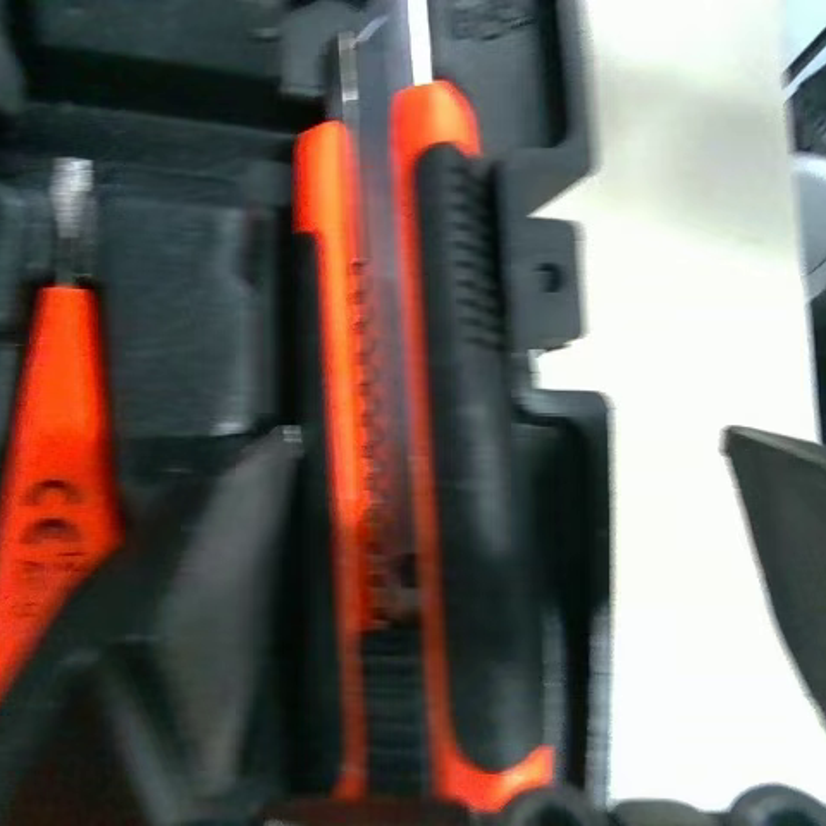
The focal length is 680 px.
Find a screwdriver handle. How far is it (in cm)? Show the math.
Location: (477, 560)
Endpoints: (411, 451), (512, 443)
Span in the image = sqrt((512 - 411)**2 + (451 - 443)**2) = 101 px
Actual span ~ 1.7 cm
Depth = focal length * actual span / span in the image = 680 * 1.7 / 101 = 11.4 cm
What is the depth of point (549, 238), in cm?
12.2
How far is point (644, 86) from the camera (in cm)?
21.1
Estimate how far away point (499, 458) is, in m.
0.110
